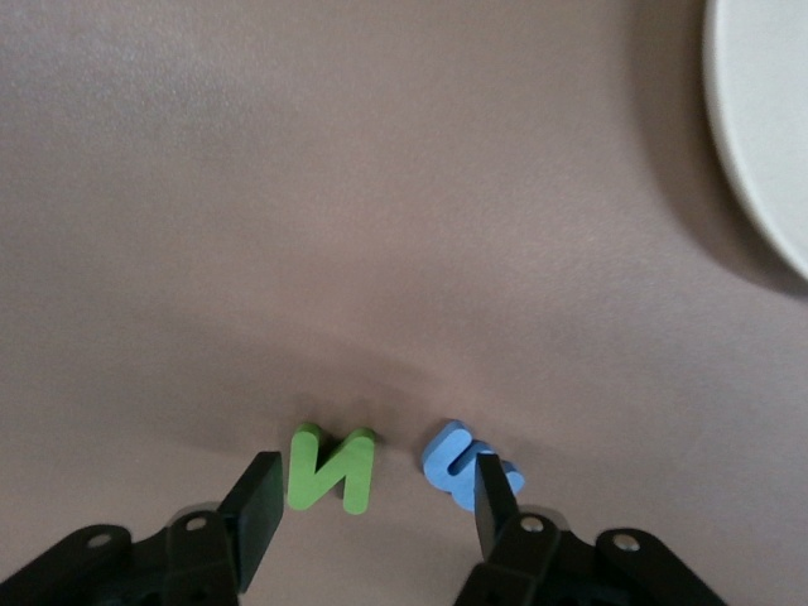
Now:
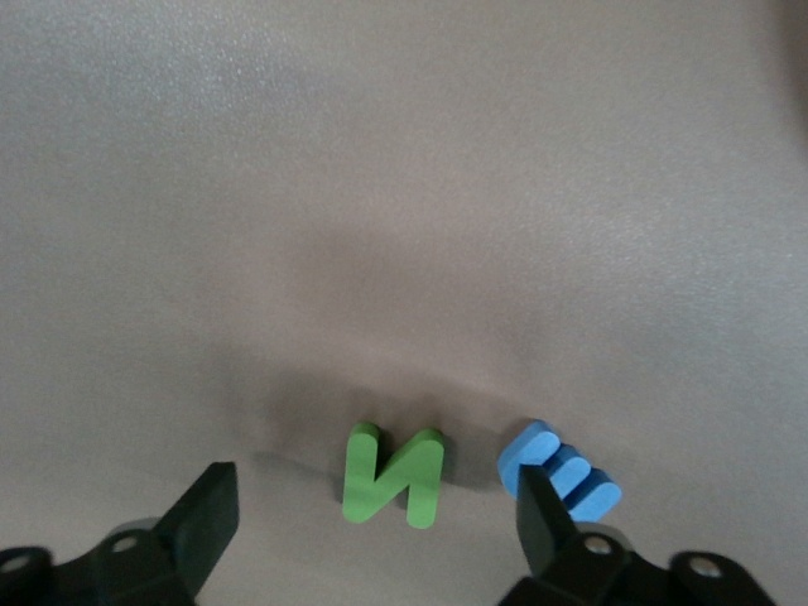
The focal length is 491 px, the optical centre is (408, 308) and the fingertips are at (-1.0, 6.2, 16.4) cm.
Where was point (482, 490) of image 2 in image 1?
[408, 481]
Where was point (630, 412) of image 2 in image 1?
[532, 412]
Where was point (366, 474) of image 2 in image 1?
[308, 467]
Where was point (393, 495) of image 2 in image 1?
[331, 485]
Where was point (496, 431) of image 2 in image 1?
[420, 429]
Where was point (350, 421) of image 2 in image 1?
[294, 422]
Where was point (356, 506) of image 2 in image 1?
[299, 496]
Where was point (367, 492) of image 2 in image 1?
[309, 483]
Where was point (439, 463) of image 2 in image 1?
[371, 457]
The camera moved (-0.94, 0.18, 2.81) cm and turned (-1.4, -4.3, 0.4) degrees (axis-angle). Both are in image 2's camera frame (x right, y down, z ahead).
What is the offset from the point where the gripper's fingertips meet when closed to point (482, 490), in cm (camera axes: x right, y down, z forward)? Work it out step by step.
In image 1: (408, 481)
Lens distortion: small
Without the rotation = (408, 481) rotated by (1.4, 4.3, -0.4) degrees = (446, 468)
Shift in x = 446 - 482 = -36 px
Pixels from centre = 446 - 408 = 38 px
Depth = (focal length * move right - pixels from centre * move ahead) / shift = (491 * (-0.94) - 38 * 2.81) / (-36) = (-461.54 - 106.78) / (-36) = -568.32 / (-36) = 15.8 cm
Right of the camera = (x - centre x) * depth / focal length = (482 - 408) * 15.8 / 491 = 2.4 cm
Down from the camera = (y - centre y) * depth / focal length = (490 - 308) * 15.8 / 491 = 5.9 cm
Offset = (right, down, depth) - fingertips = (2.4, 5.9, 15.8) - (-1.0, 6.2, 16.4) = (3.4, -0.3, -0.6) cm
Would closing now pinch that exact spot? maybe
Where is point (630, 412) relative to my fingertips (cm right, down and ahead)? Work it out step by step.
In image 1: (532, 412)
Lens distortion: small
Without the rotation = (532, 412) rotated by (1.4, 4.3, -0.4) degrees = (572, 401)
Shift in x = 572 - 630 = -58 px
Pixels from centre = 572 - 408 = 164 px
Depth = (focal length * move right - pixels from centre * move ahead) / shift = (491 * (-0.94) - 164 * 2.81) / (-58) = (-461.54 - 460.84) / (-58) = -922.38 / (-58) = 15.9 cm
Right of the camera = (x - centre x) * depth / focal length = (630 - 408) * 15.9 / 491 = 7.2 cm
Down from the camera = (y - centre y) * depth / focal length = (412 - 308) * 15.9 / 491 = 3.4 cm
Offset = (right, down, depth) - fingertips = (7.2, 3.4, 15.9) - (-1.0, 6.2, 16.4) = (8.2, -2.8, -0.5) cm
Would closing now pinch that exact spot? no
